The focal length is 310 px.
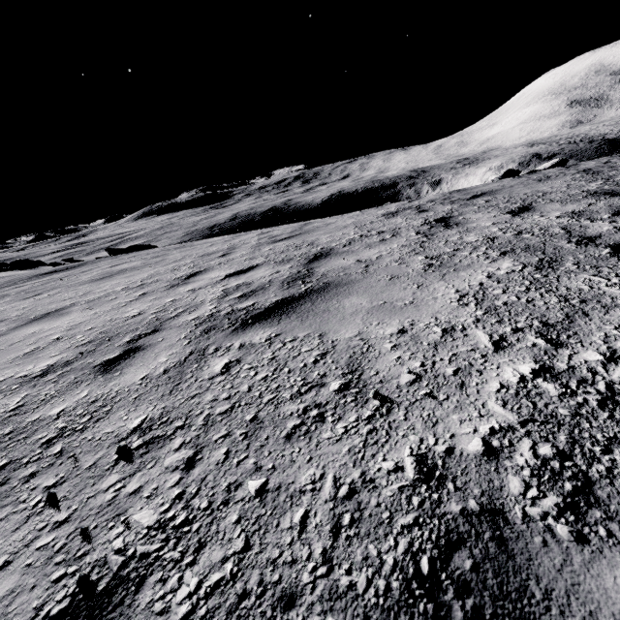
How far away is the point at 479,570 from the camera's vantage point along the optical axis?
80cm

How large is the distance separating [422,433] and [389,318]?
3.48 feet

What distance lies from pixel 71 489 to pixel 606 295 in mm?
2993

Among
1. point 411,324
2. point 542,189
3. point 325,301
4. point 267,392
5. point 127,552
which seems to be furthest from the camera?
point 542,189

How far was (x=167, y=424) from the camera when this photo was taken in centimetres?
161

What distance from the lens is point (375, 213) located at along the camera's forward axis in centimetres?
736

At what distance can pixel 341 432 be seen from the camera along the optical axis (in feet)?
4.32

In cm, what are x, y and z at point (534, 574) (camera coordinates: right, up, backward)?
(55, -65, -77)

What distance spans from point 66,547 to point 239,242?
7.01 meters

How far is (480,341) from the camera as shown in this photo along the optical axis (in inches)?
67.3

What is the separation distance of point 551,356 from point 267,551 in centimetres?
148

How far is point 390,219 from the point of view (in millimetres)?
6105

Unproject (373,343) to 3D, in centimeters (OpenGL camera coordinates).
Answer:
(39, -21, -192)

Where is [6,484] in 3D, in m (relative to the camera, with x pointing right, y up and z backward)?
(-1.42, -0.82, -1.45)

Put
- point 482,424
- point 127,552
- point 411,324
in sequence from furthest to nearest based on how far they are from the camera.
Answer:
point 411,324 → point 482,424 → point 127,552

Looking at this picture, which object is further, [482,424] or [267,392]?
[267,392]

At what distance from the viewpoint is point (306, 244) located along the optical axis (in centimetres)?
549

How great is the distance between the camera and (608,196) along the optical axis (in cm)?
414

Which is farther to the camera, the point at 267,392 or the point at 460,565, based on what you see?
the point at 267,392

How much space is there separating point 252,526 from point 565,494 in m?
0.97

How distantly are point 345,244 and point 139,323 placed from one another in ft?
9.94

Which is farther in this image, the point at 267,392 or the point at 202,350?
the point at 202,350

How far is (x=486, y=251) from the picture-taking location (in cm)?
308
